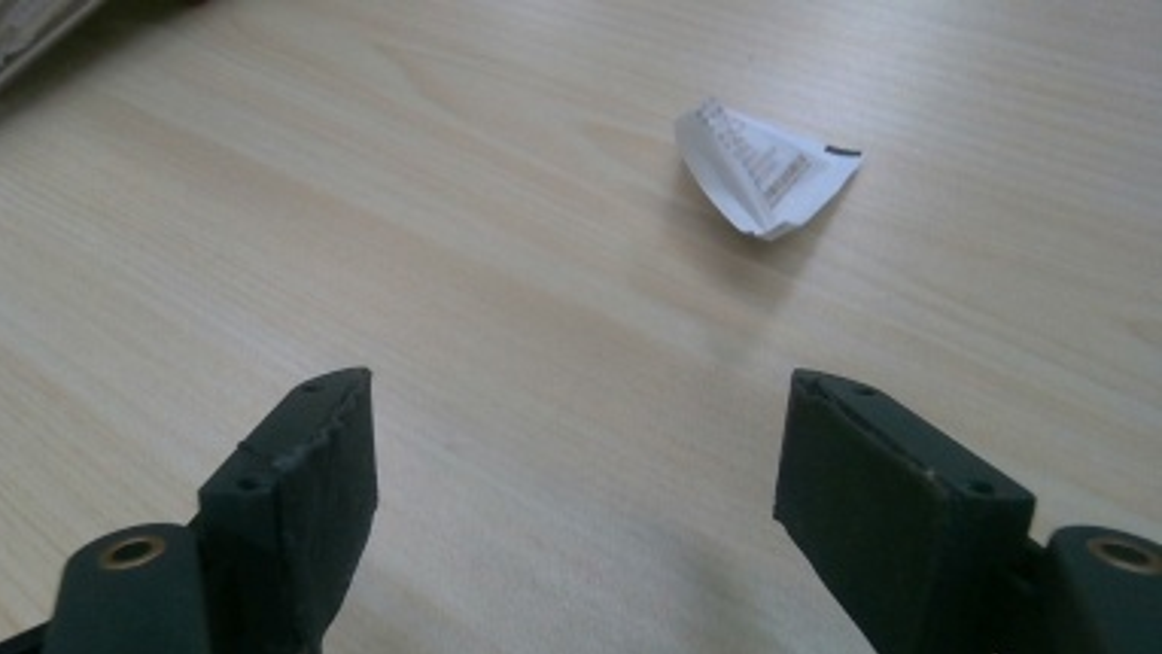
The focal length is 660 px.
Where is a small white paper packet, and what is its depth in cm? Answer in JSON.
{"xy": [771, 174], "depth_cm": 17.0}
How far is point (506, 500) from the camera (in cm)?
13.1
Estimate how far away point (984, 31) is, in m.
0.233
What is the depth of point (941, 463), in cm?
7.0
